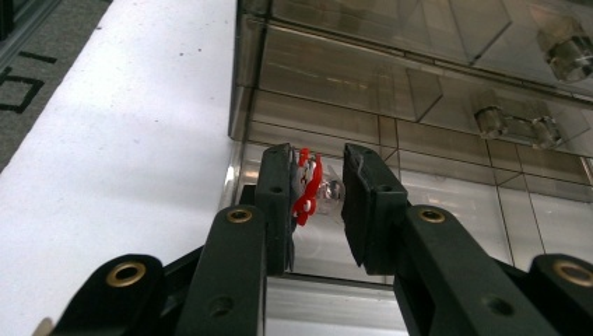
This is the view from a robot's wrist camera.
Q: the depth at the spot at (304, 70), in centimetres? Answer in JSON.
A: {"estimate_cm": 11.3}
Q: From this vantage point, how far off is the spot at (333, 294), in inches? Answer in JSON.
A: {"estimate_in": 5.1}
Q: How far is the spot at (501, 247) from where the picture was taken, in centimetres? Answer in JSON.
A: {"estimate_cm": 16.0}
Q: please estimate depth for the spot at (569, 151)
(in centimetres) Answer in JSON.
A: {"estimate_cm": 14.6}
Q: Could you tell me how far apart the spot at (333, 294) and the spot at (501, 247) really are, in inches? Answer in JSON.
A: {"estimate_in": 3.8}
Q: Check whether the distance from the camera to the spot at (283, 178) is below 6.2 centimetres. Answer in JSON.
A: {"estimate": false}
